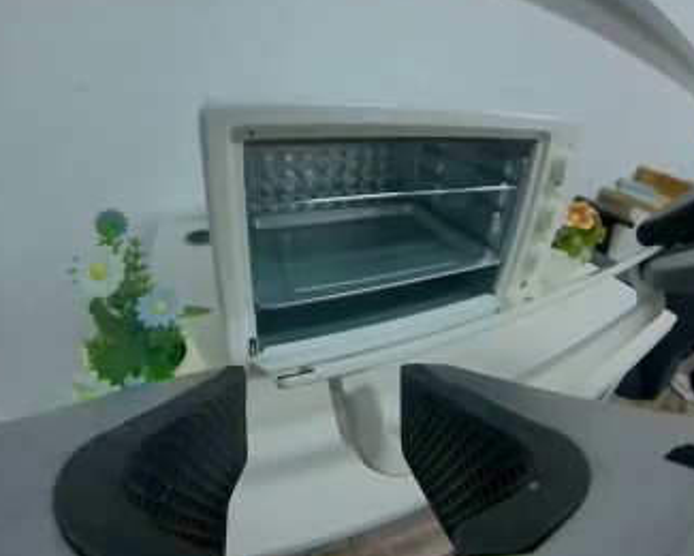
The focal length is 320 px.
Find the distance between the white toaster oven at (376, 232) and the camera. Answer in a sentence.
Answer:
The white toaster oven at (376, 232) sits about 0.478 m away.
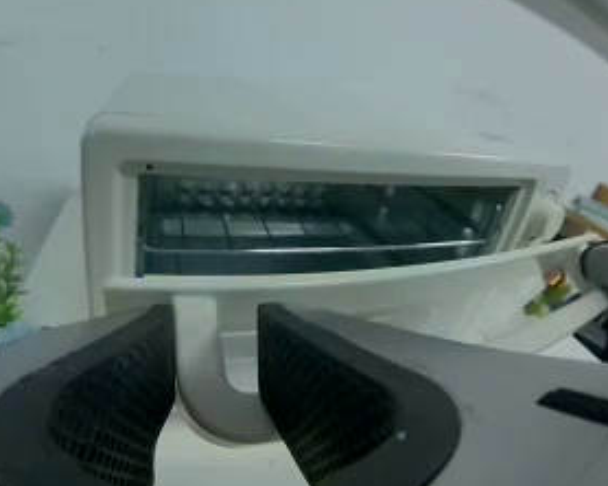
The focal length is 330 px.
Find the distance between the handle at (219, 401) and the camera. Answer in a sentence.
Answer:
The handle at (219, 401) sits about 0.114 m away.
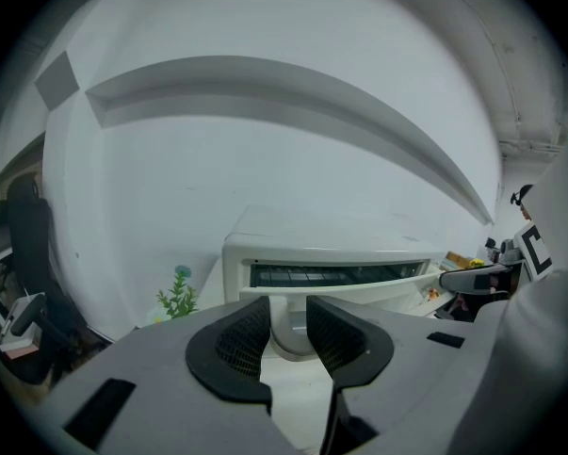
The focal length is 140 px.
Find the distance between the surface at (186, 271) and the camera. Answer in a sentence.
Answer:
The surface at (186, 271) sits about 0.240 m away.
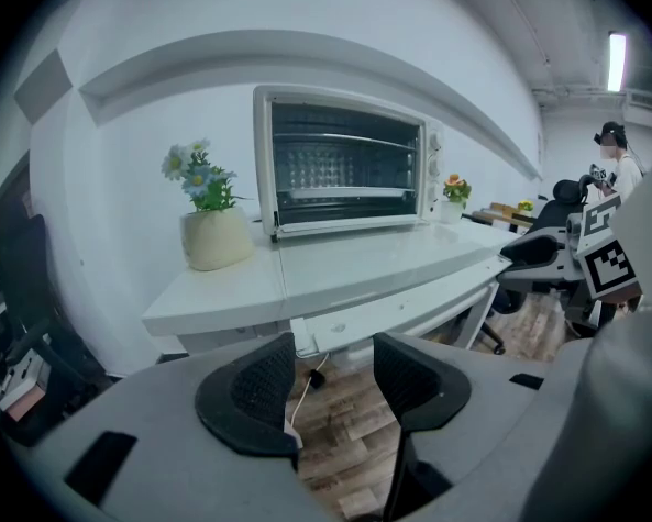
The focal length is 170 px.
Find the distance between the small orange-flower pot at (455, 193) and the camera. Answer in a sentence.
Answer:
The small orange-flower pot at (455, 193) sits about 0.369 m away.
